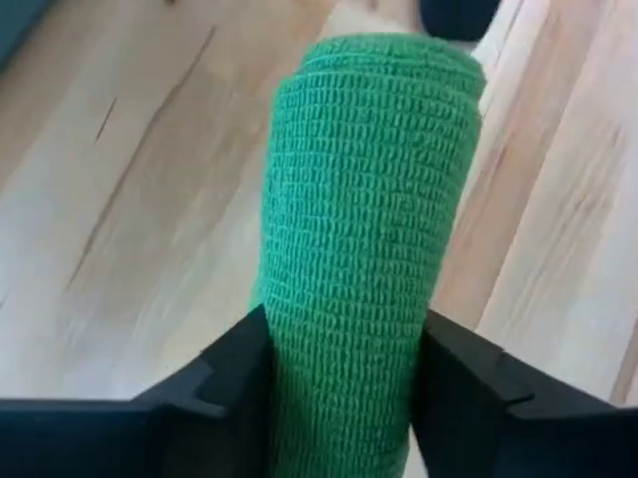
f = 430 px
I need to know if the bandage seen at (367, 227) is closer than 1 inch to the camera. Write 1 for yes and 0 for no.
0
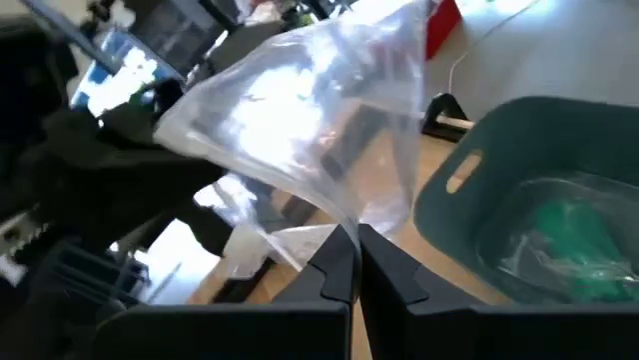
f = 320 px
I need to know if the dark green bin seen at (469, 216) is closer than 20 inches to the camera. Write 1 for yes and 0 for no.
1
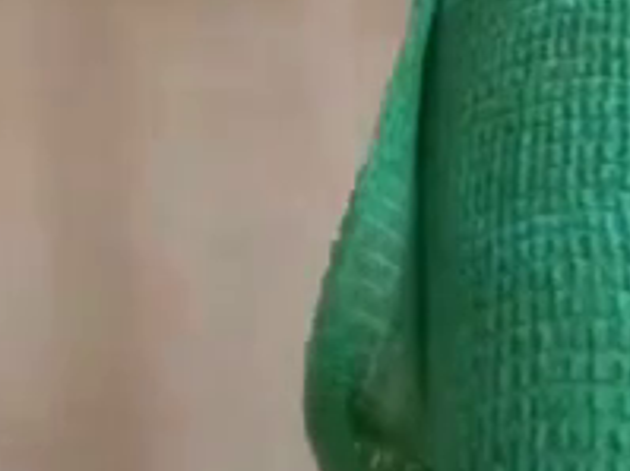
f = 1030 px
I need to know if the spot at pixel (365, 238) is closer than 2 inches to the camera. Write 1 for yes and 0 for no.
0
